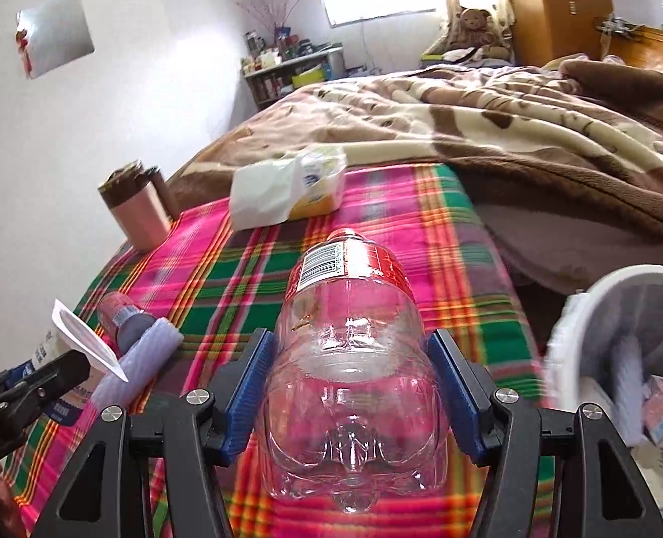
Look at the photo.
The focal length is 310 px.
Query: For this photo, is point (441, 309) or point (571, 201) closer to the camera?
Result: point (441, 309)
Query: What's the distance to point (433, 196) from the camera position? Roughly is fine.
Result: 33 cm
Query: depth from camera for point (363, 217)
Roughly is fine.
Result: 34 cm
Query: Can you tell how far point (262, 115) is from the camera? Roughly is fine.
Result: 104 cm
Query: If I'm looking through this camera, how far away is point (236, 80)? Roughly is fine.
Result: 193 cm
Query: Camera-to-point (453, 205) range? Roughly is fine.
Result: 31 cm
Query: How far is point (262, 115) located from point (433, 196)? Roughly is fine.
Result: 94 cm
